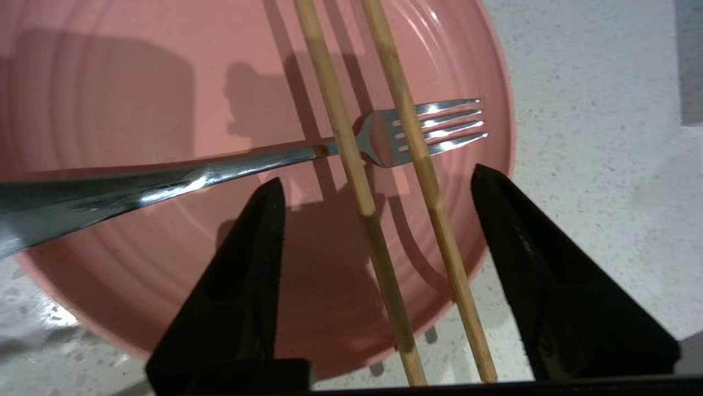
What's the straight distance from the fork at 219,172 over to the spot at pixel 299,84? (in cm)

5.7 cm.

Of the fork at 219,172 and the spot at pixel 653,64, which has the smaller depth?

The fork at 219,172.

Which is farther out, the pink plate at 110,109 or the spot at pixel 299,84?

The spot at pixel 299,84.

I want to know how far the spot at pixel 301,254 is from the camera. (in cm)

16.1 cm.

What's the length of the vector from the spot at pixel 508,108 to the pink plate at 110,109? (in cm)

17.8 cm.

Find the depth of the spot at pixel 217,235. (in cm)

14.6 cm.

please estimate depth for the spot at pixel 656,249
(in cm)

28.3 cm.

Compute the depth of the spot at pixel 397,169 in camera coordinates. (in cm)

17.8 cm.

